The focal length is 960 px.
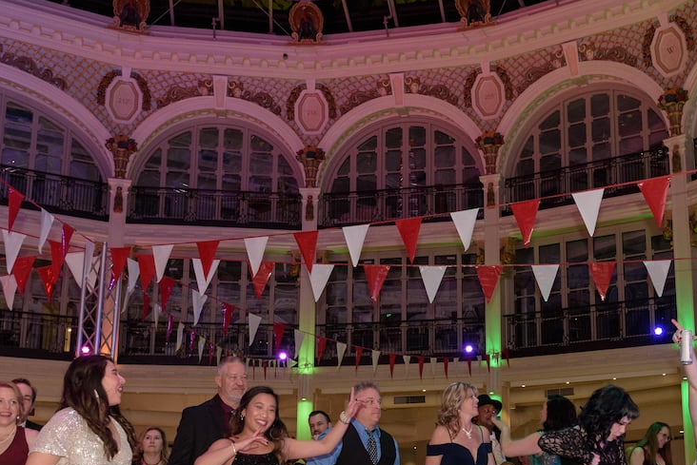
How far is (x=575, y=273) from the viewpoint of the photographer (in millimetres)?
16882

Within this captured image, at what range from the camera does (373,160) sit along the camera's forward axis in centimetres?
1886

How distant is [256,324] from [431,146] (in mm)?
5792

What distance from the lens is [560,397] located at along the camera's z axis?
14.9 feet

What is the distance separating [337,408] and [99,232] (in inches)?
215

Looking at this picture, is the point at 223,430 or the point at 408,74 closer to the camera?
the point at 223,430

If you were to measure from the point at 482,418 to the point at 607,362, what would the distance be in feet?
34.6

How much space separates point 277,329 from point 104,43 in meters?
6.15

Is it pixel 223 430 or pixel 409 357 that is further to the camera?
pixel 409 357

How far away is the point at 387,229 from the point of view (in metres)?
18.1

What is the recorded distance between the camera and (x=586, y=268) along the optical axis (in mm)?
16727

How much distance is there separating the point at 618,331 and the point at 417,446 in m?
5.59

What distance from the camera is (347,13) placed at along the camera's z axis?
1882 cm

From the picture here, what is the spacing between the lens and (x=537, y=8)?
1711cm

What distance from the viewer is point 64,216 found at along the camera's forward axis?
17.8 meters

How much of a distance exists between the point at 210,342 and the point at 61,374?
2.73 metres

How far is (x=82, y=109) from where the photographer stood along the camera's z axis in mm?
18475

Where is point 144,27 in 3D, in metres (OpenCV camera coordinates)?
(-3.69, -3.75, 18.60)

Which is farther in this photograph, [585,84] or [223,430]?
[585,84]

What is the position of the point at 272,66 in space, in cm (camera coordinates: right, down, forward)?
(-140, -316, 1894)

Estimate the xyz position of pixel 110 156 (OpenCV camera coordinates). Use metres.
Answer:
(-4.31, -1.37, 18.49)
